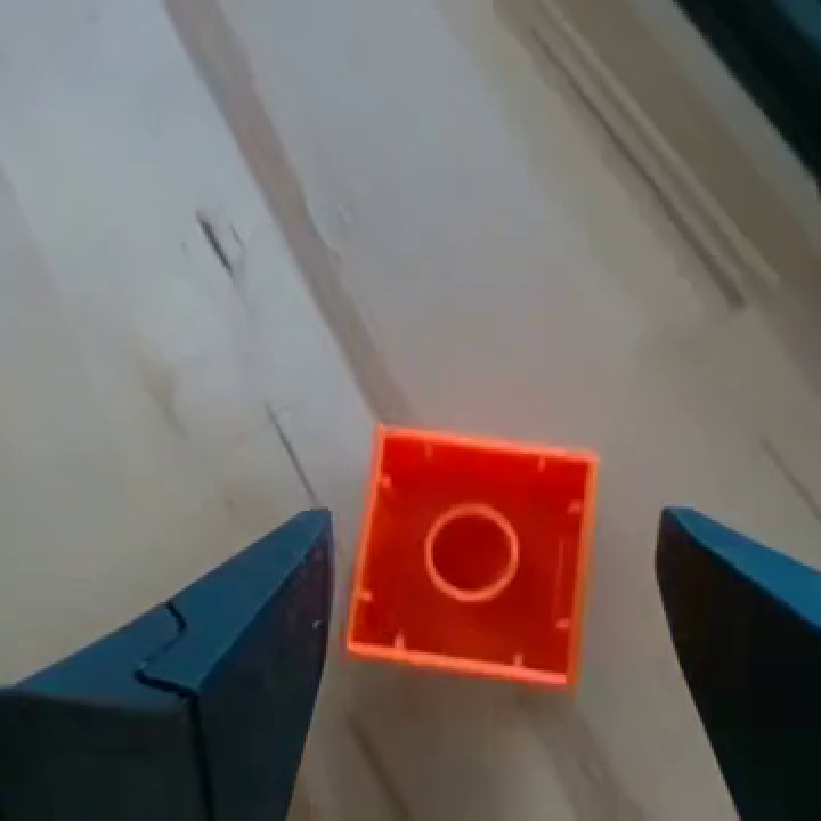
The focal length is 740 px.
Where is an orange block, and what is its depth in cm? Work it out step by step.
Position in the image: (468, 596)
Edges: (360, 541), (586, 571)
Size in pixels = sqrt((586 - 360)**2 + (571 - 541)**2) = 228 px
Physical size ~ 3.1 cm
Distance = focal length * physical size / size in pixels = 740 * 3.1 / 228 = 10.1 cm
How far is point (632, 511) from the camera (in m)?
0.129
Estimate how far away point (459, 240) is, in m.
0.144
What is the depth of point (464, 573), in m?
0.104
